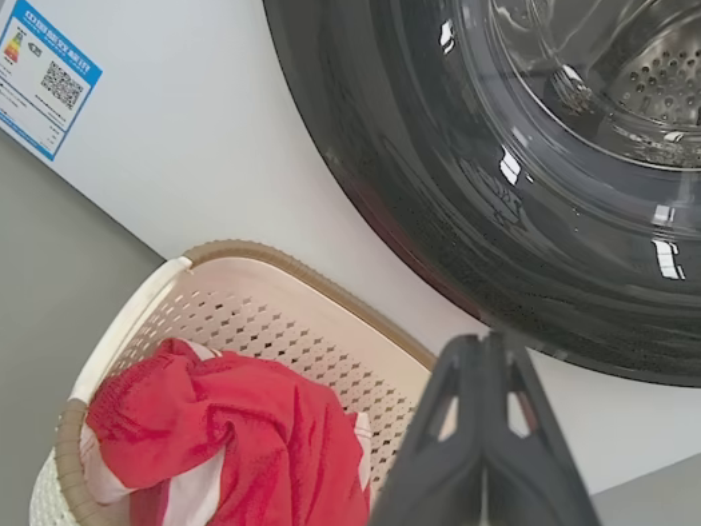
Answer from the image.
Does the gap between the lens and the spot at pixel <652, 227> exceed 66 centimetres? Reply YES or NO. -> NO
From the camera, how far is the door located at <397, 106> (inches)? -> Close to 14.2 inches.
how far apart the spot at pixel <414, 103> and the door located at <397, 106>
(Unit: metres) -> approx 0.010 metres
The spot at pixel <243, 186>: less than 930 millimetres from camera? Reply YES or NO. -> YES
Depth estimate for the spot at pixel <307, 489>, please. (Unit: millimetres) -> I'd estimate 394 millimetres.
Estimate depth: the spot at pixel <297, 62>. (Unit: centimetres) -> Close to 36.3 centimetres.
